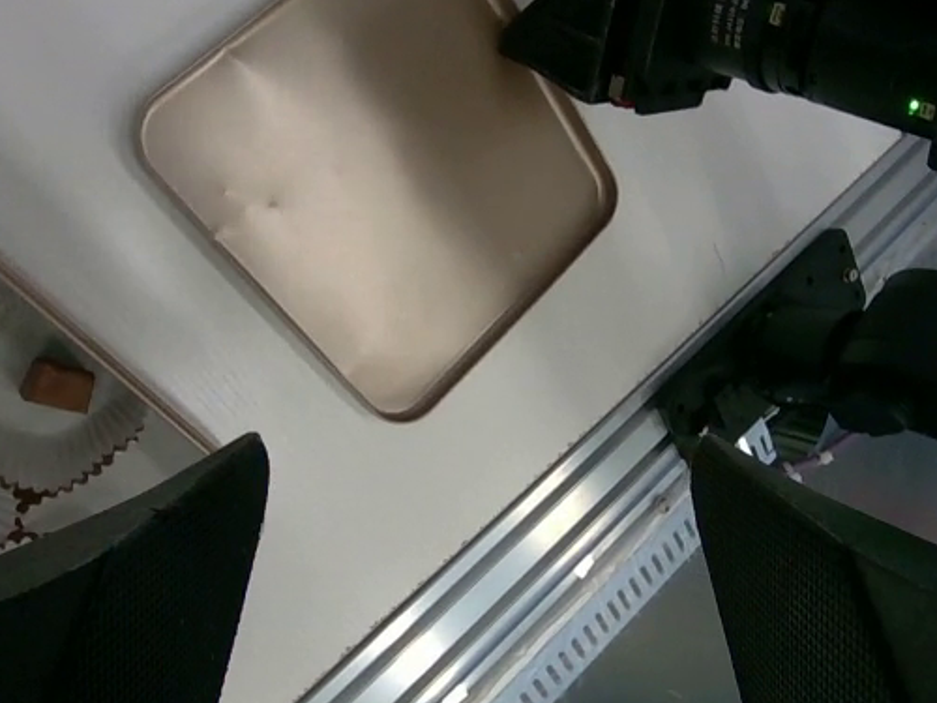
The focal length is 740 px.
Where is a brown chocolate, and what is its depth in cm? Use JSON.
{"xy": [57, 387], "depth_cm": 26.0}
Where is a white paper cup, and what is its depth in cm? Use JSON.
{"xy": [19, 443], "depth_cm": 26.7}
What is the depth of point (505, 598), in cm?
42.5
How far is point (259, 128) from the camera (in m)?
0.314
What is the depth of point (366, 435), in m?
0.364
